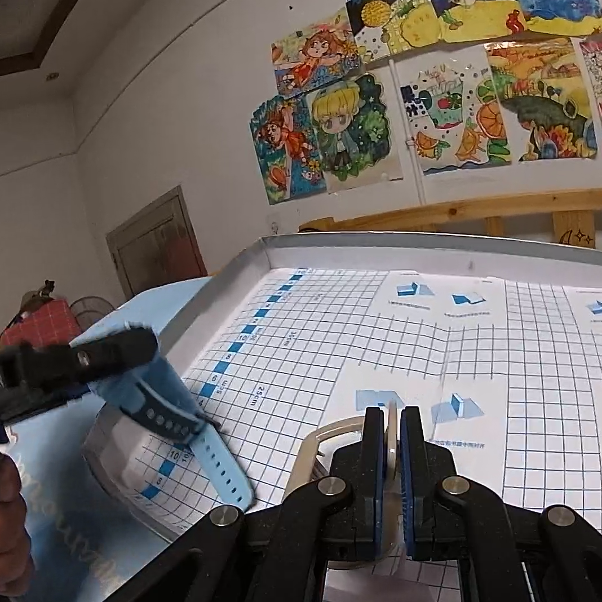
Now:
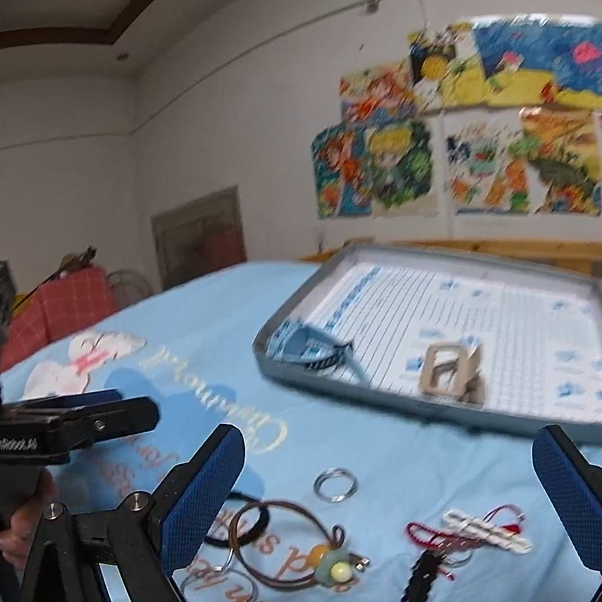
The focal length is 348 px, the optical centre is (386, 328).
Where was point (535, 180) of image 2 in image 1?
[513, 124]
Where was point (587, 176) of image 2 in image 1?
[575, 112]
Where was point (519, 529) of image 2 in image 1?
out of view
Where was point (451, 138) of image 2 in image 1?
[407, 88]
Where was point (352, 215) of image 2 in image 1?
[304, 194]
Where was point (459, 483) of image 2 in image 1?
out of view
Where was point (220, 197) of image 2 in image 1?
[167, 200]
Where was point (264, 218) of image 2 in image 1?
[213, 215]
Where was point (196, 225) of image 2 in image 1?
[148, 235]
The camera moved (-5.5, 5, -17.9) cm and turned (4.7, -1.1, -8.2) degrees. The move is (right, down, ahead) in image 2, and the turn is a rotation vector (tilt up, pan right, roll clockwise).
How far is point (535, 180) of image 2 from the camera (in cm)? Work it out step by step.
Match in image 1: (513, 124)
Lens distortion: too large to triangulate
Depth by eye ≈ 98.7 cm
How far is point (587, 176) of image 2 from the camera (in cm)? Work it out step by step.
Match in image 1: (575, 112)
Lens distortion: too large to triangulate
Depth by eye ≈ 90.7 cm
